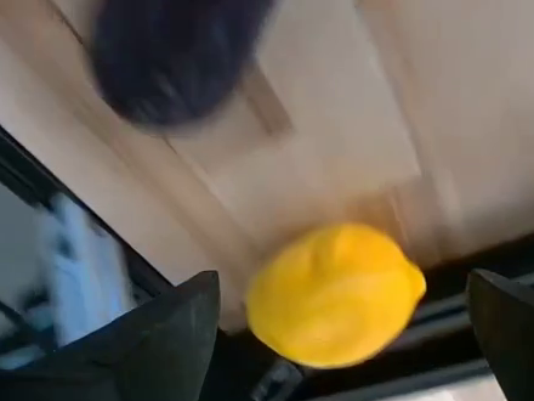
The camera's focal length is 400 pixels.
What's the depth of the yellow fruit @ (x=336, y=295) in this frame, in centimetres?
About 15.1 cm from the camera.

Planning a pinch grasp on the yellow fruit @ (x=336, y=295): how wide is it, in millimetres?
Looks like 68 mm.

